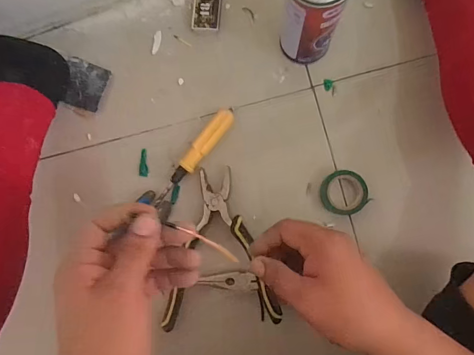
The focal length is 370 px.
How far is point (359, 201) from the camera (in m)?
0.457
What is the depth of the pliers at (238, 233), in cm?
47.3
